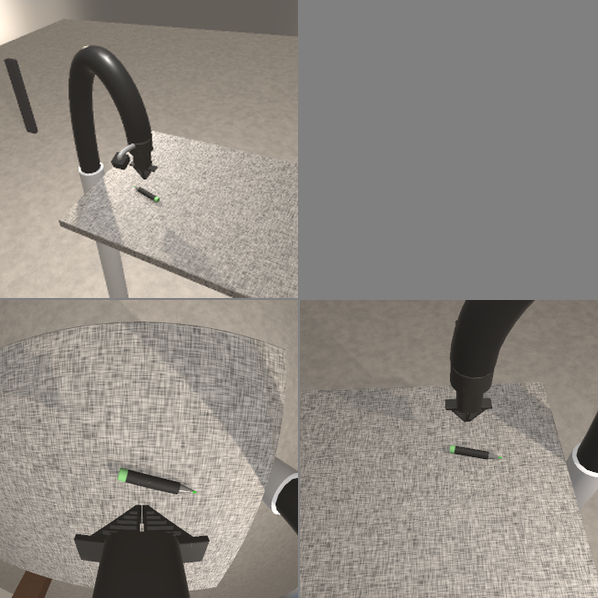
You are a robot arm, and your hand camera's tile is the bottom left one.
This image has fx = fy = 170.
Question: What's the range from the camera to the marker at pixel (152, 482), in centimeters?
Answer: 22.5cm

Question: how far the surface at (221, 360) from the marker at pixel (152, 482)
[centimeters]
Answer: 18.3cm

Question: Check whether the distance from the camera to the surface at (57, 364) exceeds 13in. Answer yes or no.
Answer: No

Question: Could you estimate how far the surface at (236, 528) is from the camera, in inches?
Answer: 11.1in

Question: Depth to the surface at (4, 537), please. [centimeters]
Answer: 30.3cm

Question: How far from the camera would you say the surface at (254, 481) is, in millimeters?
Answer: 248mm

